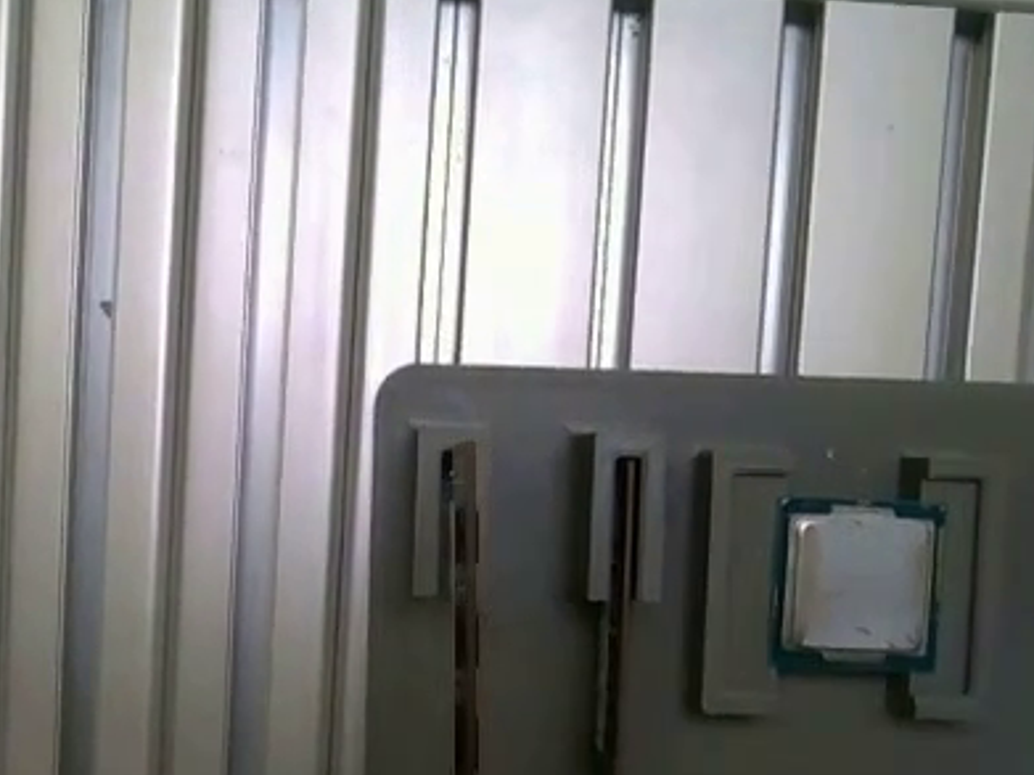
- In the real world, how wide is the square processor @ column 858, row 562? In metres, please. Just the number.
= 0.035
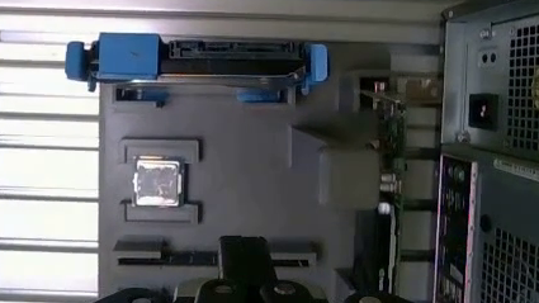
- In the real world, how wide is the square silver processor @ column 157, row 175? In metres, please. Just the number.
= 0.035
